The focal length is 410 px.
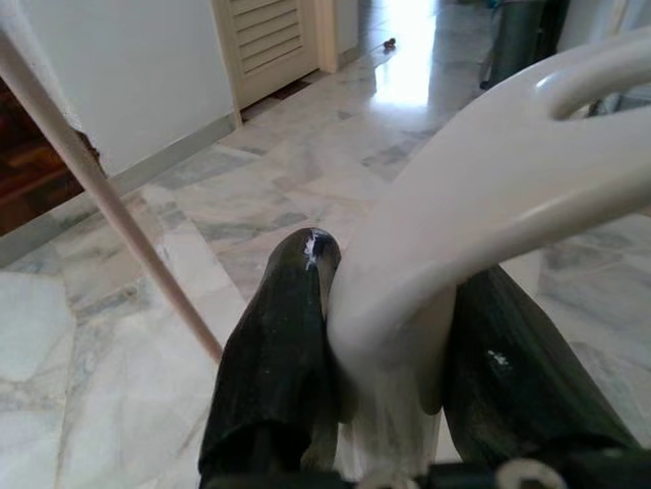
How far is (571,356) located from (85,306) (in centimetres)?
116.8

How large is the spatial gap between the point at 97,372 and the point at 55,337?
6.74 inches

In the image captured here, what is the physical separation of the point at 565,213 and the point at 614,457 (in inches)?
1.76

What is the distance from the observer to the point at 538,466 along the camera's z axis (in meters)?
0.077

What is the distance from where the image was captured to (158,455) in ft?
2.521

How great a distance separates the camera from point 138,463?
0.763 meters

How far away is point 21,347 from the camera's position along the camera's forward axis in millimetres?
962

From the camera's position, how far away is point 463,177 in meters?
0.089

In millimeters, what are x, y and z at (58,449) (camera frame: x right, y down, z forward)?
(-510, 404, 791)

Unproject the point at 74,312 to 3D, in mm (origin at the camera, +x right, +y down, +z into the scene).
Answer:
(-627, 183, 1032)

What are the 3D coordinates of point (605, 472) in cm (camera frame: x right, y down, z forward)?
(4.9, 4.1, 7.2)

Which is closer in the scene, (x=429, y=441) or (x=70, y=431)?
(x=429, y=441)

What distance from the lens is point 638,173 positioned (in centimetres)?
6.6

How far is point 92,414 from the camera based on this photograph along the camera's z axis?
83.4 cm

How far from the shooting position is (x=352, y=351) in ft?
0.218

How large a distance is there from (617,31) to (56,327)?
6.057 feet

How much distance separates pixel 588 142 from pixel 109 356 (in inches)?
41.17

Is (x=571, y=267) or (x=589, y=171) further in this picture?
(x=571, y=267)

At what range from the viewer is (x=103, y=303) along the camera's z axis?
104.8cm

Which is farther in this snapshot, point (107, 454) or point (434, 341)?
point (107, 454)

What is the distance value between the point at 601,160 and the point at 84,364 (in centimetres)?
106.9
